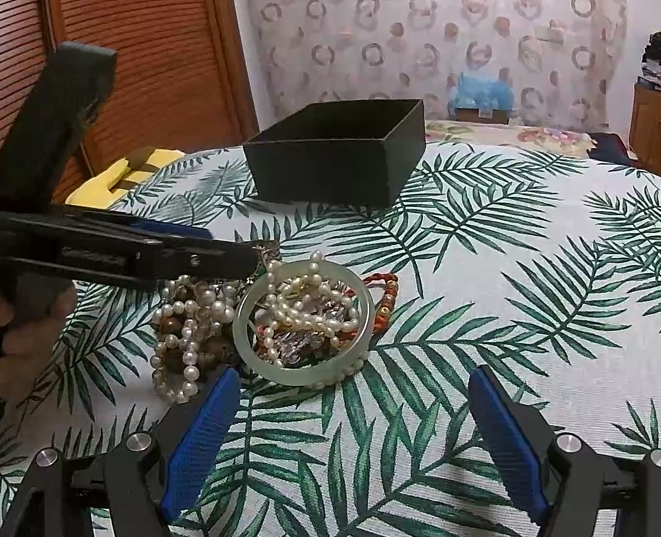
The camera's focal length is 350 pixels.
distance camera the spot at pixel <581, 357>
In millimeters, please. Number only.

134

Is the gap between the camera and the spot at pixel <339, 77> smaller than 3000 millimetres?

yep

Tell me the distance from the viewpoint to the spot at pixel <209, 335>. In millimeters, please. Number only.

174

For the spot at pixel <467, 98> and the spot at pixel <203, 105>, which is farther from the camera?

spot at pixel <467, 98>

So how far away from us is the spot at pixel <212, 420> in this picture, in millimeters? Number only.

88

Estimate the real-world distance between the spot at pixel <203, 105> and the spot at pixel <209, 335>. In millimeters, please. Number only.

1276

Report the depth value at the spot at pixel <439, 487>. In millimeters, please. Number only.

108

